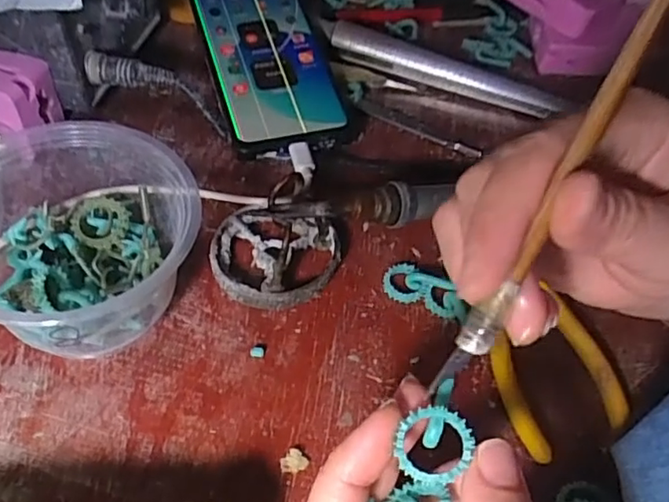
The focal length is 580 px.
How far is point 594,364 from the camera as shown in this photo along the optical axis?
28.7 centimetres

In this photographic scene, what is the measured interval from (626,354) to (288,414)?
176 mm

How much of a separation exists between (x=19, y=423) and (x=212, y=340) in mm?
96

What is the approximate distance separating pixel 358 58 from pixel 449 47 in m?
0.096

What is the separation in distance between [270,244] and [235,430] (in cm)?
10.7

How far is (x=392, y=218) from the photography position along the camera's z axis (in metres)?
0.306

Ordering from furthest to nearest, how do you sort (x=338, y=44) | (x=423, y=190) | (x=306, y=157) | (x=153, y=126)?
(x=338, y=44)
(x=153, y=126)
(x=306, y=157)
(x=423, y=190)

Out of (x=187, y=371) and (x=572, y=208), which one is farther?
(x=187, y=371)

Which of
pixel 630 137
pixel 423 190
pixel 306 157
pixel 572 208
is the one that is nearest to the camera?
pixel 572 208

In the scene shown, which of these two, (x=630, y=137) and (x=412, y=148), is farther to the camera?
(x=412, y=148)

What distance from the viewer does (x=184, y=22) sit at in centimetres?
46.2

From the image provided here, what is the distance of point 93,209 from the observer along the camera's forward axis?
0.917 ft

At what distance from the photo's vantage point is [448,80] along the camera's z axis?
42.9 cm

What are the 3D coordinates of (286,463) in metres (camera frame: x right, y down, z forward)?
(-0.021, 0.092, 0.239)

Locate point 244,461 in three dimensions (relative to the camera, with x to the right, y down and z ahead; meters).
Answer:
(-0.039, 0.092, 0.238)

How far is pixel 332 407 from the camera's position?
10.31 inches

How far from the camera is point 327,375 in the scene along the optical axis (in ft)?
0.898

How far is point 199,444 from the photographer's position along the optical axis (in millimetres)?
241

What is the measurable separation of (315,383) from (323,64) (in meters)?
0.225

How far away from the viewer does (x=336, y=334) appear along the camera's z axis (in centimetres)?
28.9

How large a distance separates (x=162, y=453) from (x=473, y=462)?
0.451 feet

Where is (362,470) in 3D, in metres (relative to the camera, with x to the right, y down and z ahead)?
(0.008, 0.066, 0.166)

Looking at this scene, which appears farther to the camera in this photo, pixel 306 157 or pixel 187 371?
pixel 306 157
